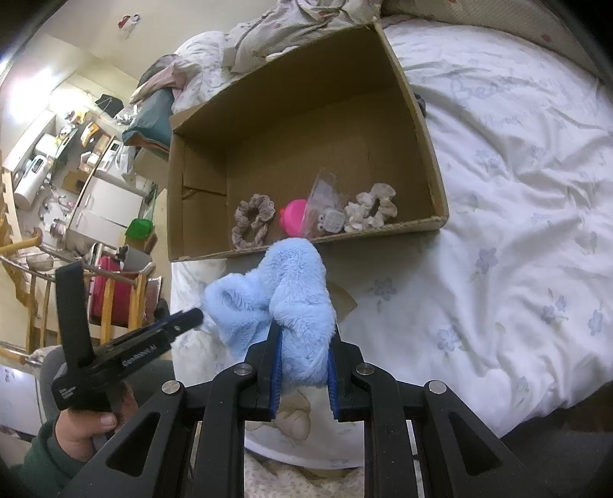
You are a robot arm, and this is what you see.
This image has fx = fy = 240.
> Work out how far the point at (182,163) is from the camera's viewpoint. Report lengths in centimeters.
The camera is separated from the point at (182,163) by 26.4 cm.
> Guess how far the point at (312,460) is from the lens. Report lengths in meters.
Along the camera's viewing axis, the point at (312,460) is 0.190 m out.
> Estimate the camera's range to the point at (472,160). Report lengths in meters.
The depth of the point at (472,160) is 0.183 m.
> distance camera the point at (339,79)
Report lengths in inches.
In this image, the depth of the point at (339,79) is roughly 7.7 in.
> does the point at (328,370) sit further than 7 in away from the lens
No.
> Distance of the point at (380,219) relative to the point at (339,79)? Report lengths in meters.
Going straight from the point at (339,79) to the point at (380,219) covers 0.162 m.
